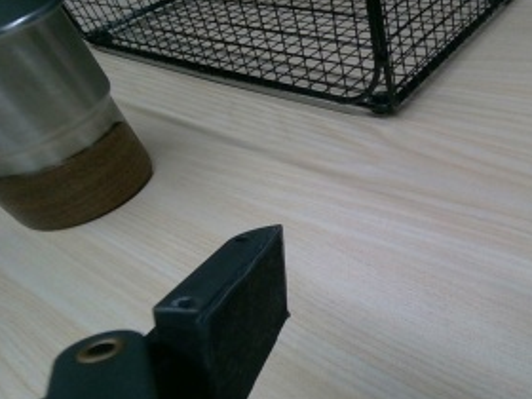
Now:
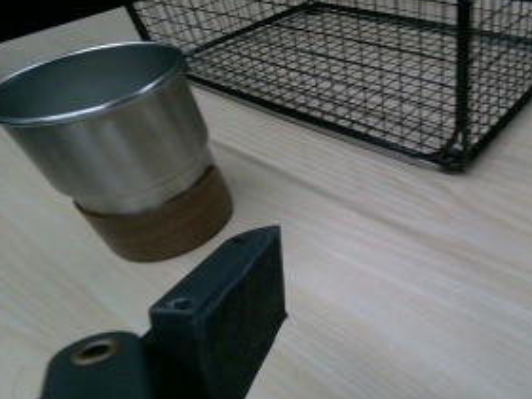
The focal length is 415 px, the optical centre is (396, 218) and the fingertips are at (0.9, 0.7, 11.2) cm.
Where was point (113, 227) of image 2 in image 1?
[8, 190]
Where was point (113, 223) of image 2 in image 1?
[7, 186]
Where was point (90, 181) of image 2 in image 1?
out of view
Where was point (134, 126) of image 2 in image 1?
[7, 69]
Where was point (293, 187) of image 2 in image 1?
[218, 144]
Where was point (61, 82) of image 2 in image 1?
out of view
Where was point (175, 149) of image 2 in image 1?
[65, 97]
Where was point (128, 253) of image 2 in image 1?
[33, 221]
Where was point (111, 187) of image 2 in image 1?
out of view
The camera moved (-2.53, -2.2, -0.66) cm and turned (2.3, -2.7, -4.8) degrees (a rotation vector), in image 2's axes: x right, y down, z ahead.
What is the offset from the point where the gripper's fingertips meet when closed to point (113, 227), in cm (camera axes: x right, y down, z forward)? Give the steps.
Same point in image 1: (8, 190)
Lens distortion: small
With the camera's turn undone = (8, 190) rotated by (-2.3, 2.7, 4.8) degrees = (47, 177)
Disparity in x = 47 - 113 = -66 px
Pixels from centre = 47 - 396 = -349 px
Depth = (focal length * move right - pixels from centre * move ahead) / disparity = (415 * (-2.53) - (-349) * (-0.66)) / (-66) = (-1049.95 - 230.34) / (-66) = -1280.29 / (-66) = 19.4 cm
Right of the camera ~ -13.4 cm
Down from the camera ~ 0.4 cm
From the fingertips = (right, down, depth) - fingertips = (-13.4, 0.4, 19.4) - (0.9, 0.7, 11.2) = (-14.3, -0.3, 8.2) cm
If I closed now, would that point be between the fingertips? no
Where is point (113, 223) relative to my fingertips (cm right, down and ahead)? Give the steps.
Same point in image 1: (7, 186)
Lens distortion: small
With the camera's turn undone = (7, 186) rotated by (-2.3, 2.7, 4.8) degrees = (47, 174)
Disparity in x = 47 - 113 = -66 px
Pixels from centre = 47 - 396 = -349 px
Depth = (focal length * move right - pixels from centre * move ahead) / disparity = (415 * (-2.53) - (-349) * (-0.66)) / (-66) = (-1049.95 - 230.34) / (-66) = -1280.29 / (-66) = 19.4 cm
Right of the camera ~ -13.4 cm
Down from the camera ~ 0.2 cm
From the fingertips = (right, down, depth) - fingertips = (-13.4, 0.2, 19.4) - (0.9, 0.7, 11.2) = (-14.3, -0.5, 8.2) cm
If I closed now, would that point be between the fingertips? no
